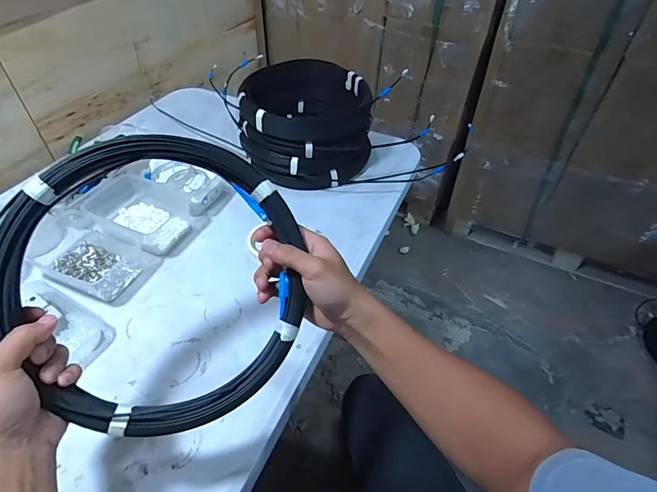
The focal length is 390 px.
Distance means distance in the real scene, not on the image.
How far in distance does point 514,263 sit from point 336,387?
3.008 ft

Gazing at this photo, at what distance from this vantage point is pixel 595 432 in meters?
1.161

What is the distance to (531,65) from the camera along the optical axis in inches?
45.24

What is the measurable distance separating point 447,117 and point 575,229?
0.628 meters

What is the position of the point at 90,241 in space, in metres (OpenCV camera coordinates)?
(-0.435, -0.008, 0.690)

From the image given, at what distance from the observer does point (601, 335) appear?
140.5cm

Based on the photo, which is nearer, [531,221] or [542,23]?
[542,23]

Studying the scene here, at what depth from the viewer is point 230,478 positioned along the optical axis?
0.448m

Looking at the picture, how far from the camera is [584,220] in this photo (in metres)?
1.410

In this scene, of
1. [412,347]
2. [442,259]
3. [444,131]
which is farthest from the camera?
[442,259]

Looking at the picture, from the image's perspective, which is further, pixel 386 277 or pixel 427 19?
pixel 386 277

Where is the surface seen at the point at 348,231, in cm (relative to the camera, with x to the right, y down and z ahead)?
(3.7, -2.8, 74.0)

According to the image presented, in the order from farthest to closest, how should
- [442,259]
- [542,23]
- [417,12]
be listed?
[442,259]
[417,12]
[542,23]

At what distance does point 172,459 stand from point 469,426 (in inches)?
13.54

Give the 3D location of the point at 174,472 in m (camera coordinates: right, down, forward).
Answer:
(-0.182, 0.268, 0.449)

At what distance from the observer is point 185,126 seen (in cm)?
93.2

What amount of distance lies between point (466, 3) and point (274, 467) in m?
1.466

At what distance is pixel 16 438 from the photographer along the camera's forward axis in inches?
11.27

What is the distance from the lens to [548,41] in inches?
43.02

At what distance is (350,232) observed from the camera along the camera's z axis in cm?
73.7

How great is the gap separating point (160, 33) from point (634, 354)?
1.849m

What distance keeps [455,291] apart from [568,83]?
790mm

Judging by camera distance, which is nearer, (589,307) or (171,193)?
(171,193)
